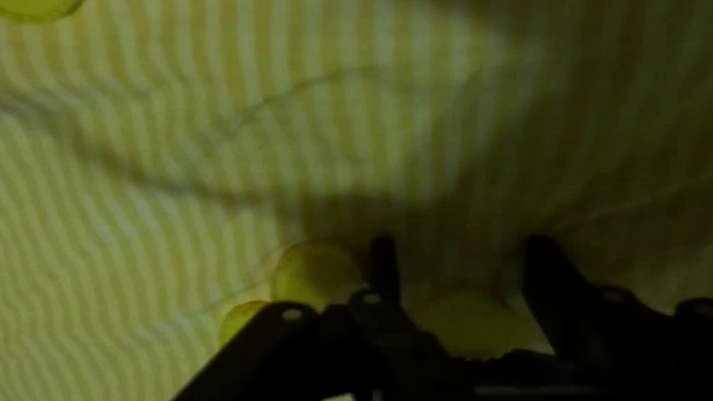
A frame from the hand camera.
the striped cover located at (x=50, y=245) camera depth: 18 cm
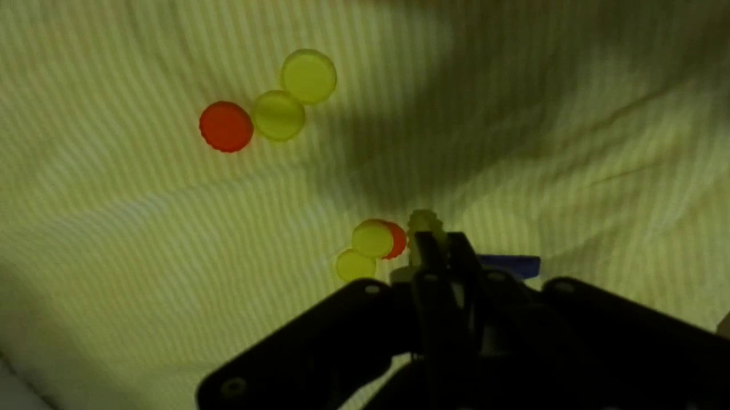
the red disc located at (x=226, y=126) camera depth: 27 cm
